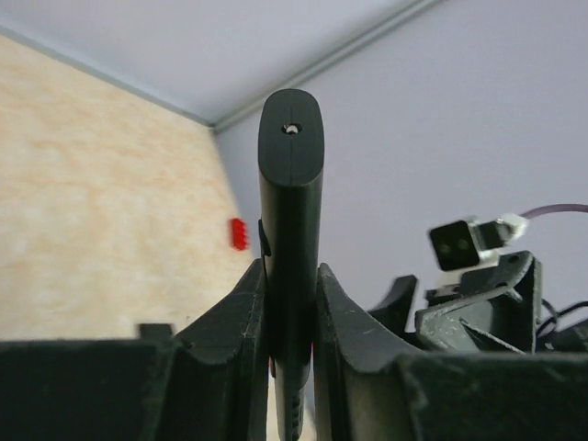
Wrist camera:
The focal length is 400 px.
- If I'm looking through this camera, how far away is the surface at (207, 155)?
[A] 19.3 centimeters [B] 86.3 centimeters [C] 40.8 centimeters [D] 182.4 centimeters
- B
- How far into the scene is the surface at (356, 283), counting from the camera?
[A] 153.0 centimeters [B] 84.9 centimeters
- B
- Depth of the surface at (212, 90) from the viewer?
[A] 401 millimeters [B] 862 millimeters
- B
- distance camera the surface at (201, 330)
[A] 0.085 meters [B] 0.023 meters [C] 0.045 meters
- A
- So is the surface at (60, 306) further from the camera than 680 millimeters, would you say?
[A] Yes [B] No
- B
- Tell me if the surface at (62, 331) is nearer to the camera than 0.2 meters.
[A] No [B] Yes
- A
